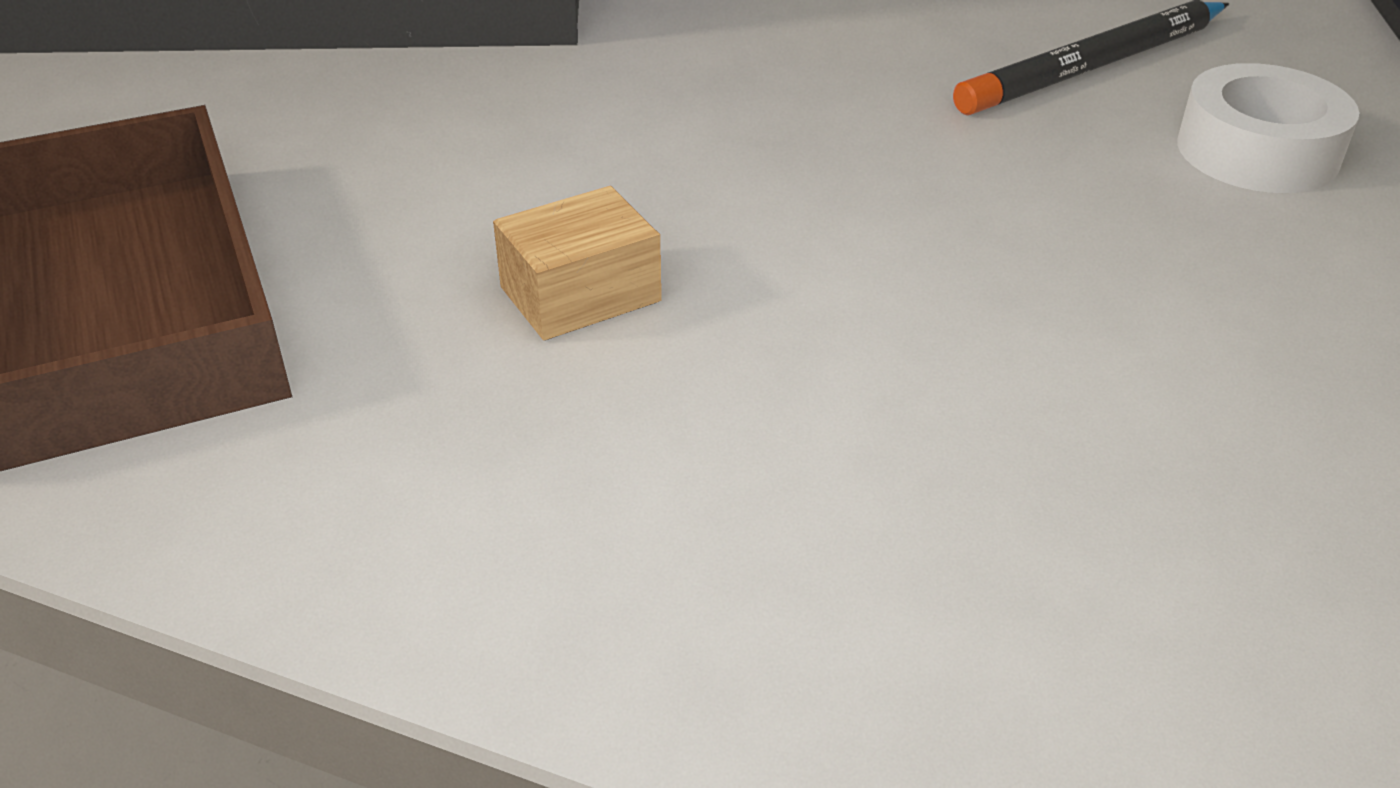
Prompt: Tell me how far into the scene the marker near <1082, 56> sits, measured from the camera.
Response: About 18.1 inches.

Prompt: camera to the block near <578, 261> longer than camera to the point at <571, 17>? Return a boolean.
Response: False

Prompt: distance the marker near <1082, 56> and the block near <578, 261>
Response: About 8.7 inches.

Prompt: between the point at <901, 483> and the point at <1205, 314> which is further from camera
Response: The point at <1205, 314>.

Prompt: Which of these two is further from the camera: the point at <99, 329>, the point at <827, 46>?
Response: The point at <827, 46>.

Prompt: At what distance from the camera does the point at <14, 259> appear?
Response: About 14.6 inches.

